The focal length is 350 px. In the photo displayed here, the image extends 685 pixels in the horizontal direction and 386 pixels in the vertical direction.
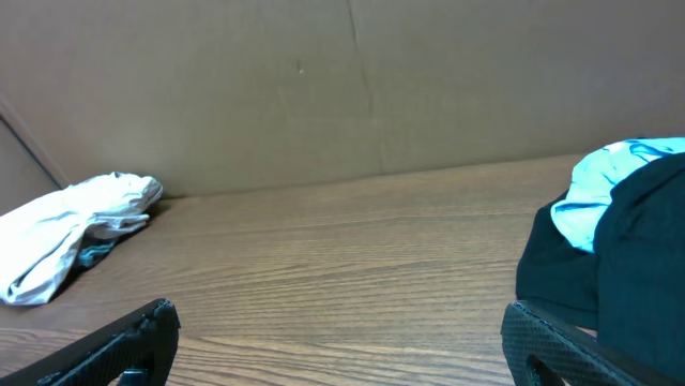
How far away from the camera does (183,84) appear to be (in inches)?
25.07

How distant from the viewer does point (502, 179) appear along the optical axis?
0.528 m

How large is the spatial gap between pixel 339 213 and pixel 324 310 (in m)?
0.208

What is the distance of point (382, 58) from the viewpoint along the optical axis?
0.536 metres

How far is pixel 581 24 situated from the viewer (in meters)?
0.461

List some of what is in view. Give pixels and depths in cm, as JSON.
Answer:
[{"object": "cardboard wall", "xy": [321, 87], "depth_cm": 58.1}]

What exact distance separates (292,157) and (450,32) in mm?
344

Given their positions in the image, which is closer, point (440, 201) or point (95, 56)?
point (440, 201)

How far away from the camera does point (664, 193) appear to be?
359 millimetres

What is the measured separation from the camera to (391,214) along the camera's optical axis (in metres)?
0.514

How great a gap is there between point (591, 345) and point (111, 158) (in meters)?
0.924

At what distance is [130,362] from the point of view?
0.075 meters

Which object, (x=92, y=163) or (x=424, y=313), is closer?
(x=424, y=313)

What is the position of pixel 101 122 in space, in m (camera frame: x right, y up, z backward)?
(-0.510, 0.147, -0.737)

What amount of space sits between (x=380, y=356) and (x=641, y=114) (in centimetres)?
52.3

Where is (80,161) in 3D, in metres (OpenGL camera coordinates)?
(-0.616, 0.072, -0.820)

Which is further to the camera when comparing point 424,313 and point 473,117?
point 473,117

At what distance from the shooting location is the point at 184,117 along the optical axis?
0.677 metres
